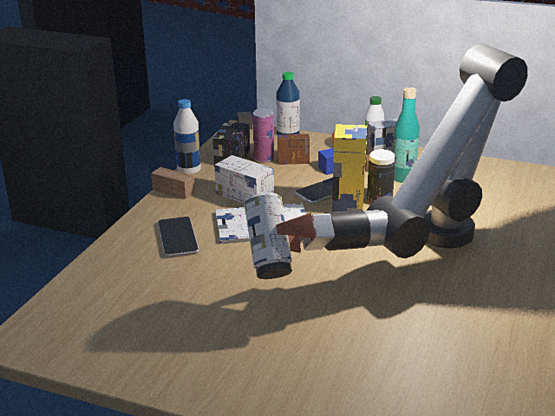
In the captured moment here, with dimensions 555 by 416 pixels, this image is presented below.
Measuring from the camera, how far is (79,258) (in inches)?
66.52

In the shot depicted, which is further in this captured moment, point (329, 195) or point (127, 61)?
point (127, 61)

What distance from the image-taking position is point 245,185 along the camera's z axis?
73.34 inches

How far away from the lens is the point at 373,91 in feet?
7.82

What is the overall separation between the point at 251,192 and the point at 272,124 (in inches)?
10.20

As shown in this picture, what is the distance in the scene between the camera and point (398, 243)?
5.083ft

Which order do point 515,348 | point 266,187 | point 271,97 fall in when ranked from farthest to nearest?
point 271,97 > point 266,187 > point 515,348

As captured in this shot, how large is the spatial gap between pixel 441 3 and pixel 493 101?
0.69 m

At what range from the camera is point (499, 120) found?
7.496 feet

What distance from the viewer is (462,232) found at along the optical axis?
170.0 centimetres

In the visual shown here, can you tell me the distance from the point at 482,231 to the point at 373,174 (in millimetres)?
274

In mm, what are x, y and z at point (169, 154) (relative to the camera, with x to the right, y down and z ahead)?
(-535, -264, 4001)

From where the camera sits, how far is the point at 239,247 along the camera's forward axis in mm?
1723

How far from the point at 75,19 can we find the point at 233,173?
2192mm

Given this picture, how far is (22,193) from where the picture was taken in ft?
10.93

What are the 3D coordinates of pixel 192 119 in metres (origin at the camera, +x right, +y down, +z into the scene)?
(-0.208, -0.218, 1.982)

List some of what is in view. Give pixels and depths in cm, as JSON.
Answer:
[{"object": "jar", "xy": [267, 237], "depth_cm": 148.1}]

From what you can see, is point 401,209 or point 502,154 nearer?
point 401,209
